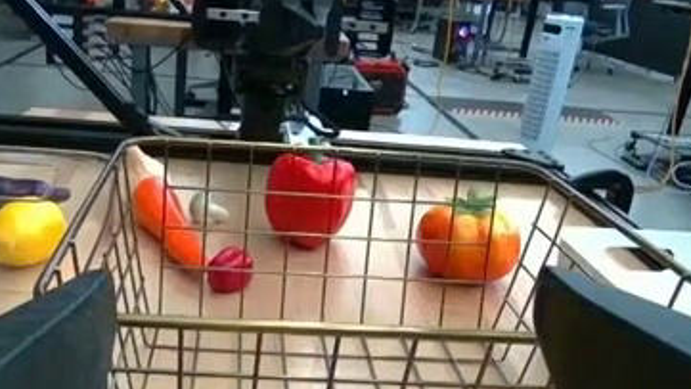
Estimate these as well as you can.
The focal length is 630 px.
Zoomed in at the top of this image and scrolling down, which of the pepper @ [309, 215] or the small red chili @ [228, 276] comes into view first?
the pepper

Where should a text box go to avoid covering the small red chili @ [228, 276], right or left?
right

